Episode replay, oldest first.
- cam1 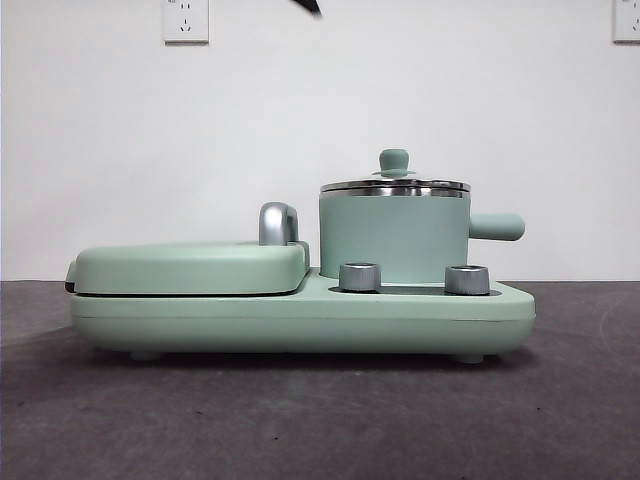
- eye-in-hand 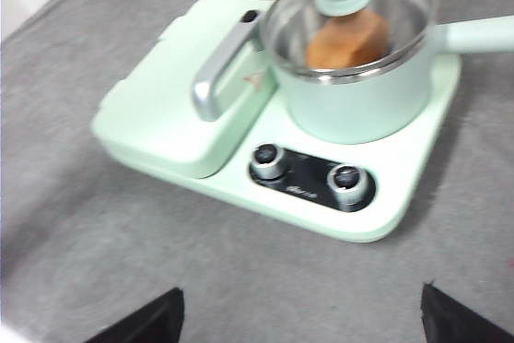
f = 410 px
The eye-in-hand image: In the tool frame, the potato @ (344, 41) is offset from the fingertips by 3.7 cm to the right, 7.0 cm up and 29.0 cm forward.
